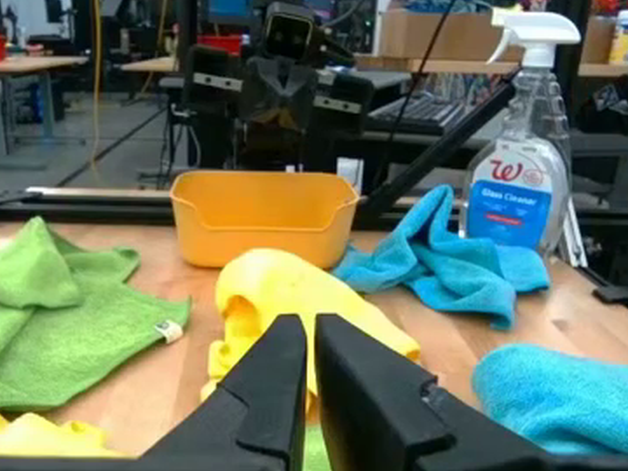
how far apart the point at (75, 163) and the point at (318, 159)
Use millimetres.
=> Approximately 3962 millimetres
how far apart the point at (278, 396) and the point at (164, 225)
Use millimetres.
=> Approximately 715 millimetres
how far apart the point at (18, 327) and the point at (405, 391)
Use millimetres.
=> Approximately 446 millimetres
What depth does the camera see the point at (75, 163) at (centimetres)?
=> Approximately 463.0 centimetres
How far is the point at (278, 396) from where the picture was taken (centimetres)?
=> Approximately 7.1 centimetres
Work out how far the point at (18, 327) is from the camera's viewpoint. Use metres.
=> Approximately 0.437 metres
